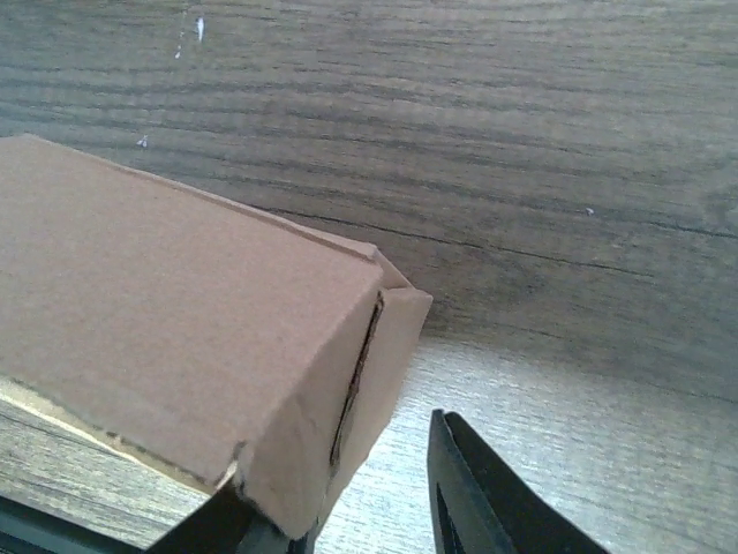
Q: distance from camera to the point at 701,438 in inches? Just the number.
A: 6.7
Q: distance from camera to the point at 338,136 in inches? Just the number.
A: 8.1
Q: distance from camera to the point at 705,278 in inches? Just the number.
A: 6.7
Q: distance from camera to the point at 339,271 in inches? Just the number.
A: 3.5
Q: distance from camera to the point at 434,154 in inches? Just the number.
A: 7.7
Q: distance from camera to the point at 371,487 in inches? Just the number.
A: 7.8
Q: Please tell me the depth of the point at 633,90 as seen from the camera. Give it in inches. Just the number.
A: 7.0
